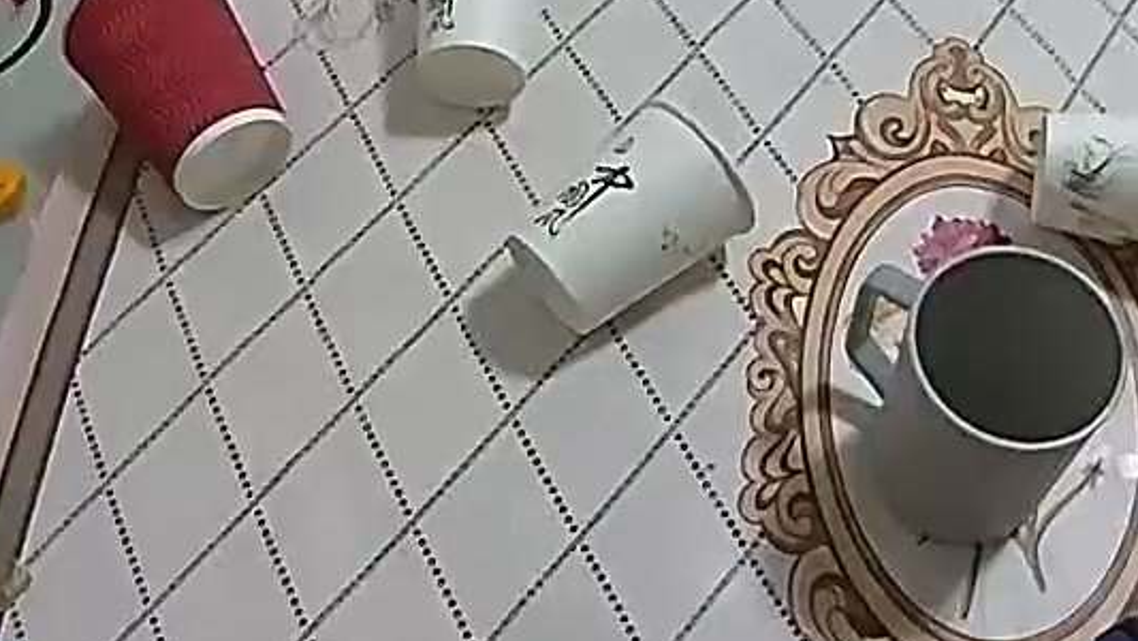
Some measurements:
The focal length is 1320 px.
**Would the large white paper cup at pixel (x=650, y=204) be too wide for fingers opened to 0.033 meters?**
Yes

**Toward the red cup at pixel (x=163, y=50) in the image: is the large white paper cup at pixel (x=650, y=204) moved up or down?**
Up

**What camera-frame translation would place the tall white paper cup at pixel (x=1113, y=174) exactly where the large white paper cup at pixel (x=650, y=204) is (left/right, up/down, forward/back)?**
0.206 meters to the left / 0.014 meters down / 0.008 meters back

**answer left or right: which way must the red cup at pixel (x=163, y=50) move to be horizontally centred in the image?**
Right

